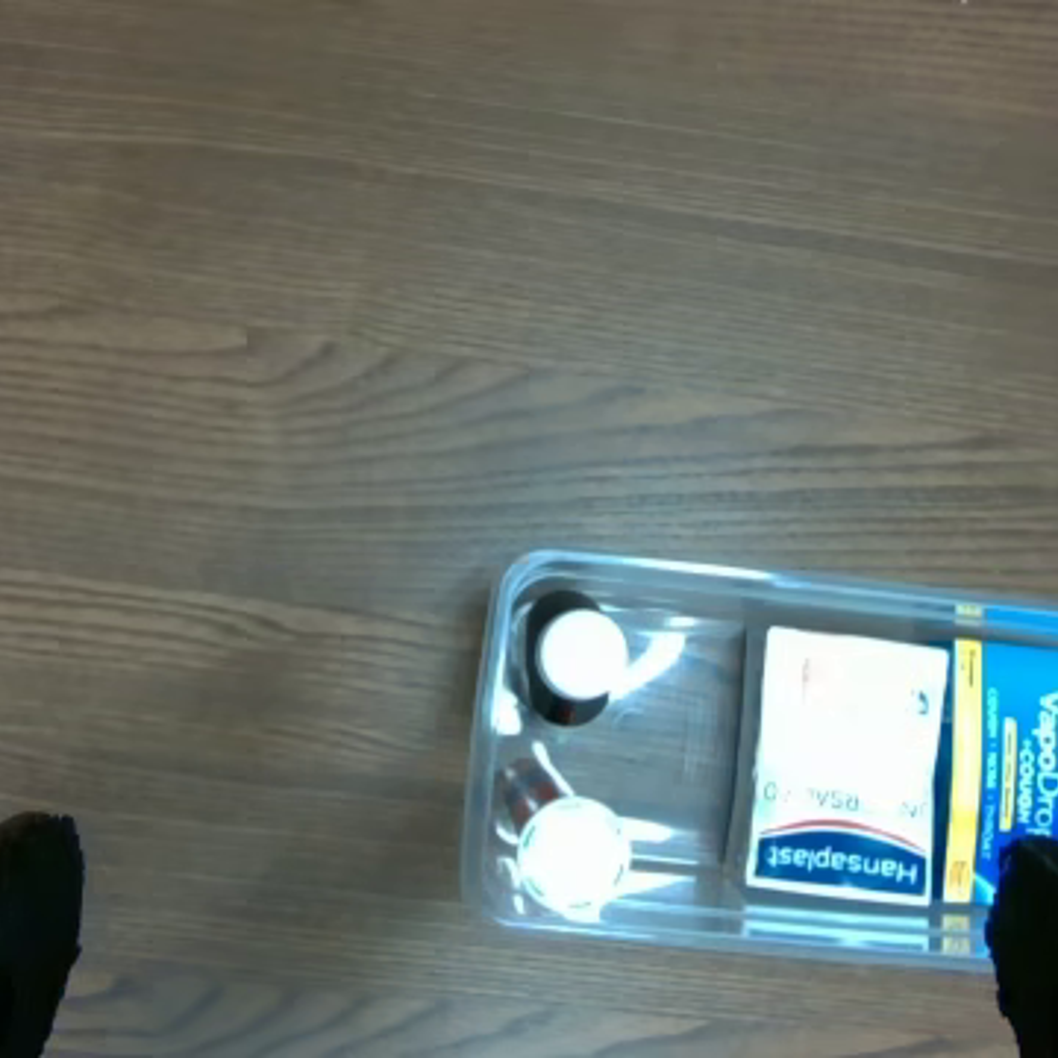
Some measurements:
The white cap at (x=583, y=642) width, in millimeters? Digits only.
30
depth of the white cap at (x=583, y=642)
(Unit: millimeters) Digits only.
319
